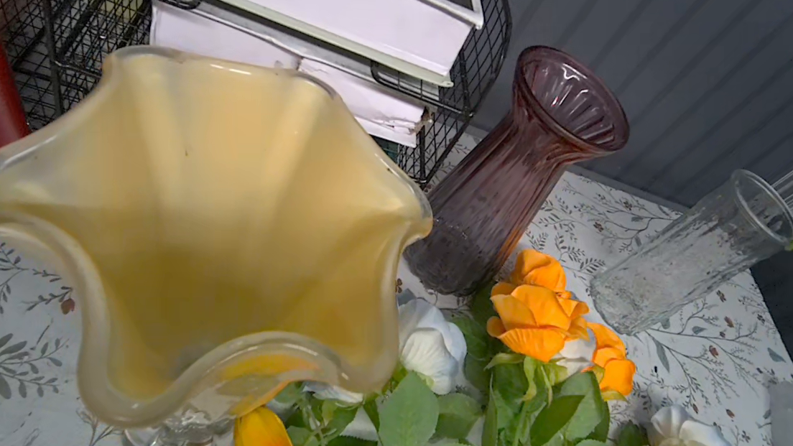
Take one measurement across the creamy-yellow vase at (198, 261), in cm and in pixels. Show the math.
Actual size ≈ 12.4 cm
Opposite edges: (80, 344), (372, 140)
Size in pixels = sqrt((372 - 80)^2 + (344 - 140)^2) = 356 px
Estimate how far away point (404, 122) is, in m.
0.332
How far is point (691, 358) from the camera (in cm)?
58.7
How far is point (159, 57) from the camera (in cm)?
19.0
